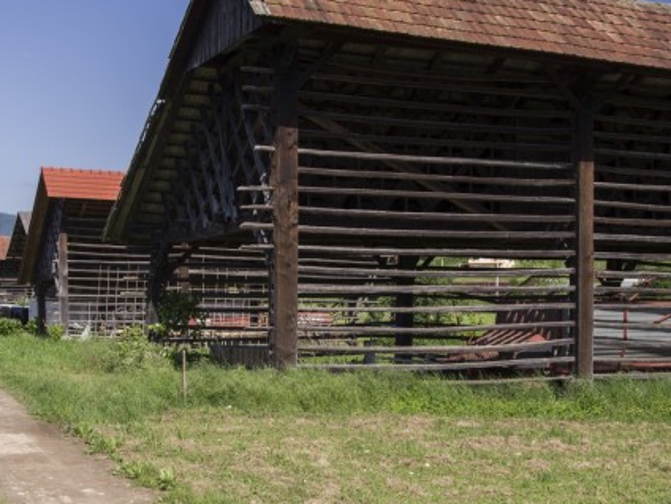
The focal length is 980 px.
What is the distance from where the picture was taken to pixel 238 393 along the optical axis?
502 inches

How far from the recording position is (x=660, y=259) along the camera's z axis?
54.0ft

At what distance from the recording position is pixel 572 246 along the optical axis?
15.3 metres

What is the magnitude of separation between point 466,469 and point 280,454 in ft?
5.99

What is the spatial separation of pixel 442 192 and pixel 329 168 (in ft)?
5.92

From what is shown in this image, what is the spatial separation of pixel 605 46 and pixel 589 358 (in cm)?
468

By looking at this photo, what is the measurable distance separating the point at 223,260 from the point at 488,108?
9.92 m

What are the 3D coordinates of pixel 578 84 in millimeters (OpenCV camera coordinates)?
(3747, -2566, 15289)

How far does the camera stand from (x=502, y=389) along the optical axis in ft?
48.0

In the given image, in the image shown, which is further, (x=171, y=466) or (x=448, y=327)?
(x=448, y=327)

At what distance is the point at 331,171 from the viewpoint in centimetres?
1391

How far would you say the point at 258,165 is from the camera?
46.2 feet

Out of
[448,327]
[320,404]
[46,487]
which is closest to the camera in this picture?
[46,487]

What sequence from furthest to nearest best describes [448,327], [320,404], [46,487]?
[448,327]
[320,404]
[46,487]

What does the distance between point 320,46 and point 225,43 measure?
5.13 ft

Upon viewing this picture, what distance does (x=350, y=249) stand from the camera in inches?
554

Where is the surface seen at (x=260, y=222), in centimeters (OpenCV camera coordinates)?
(-107, -41, 1392)

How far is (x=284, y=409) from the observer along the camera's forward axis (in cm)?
1248

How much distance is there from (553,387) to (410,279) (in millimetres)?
3325

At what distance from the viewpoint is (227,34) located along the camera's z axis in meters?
14.4

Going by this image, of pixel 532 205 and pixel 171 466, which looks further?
pixel 532 205

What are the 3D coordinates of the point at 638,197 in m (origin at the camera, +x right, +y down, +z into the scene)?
(5.11, -0.91, 16.61)
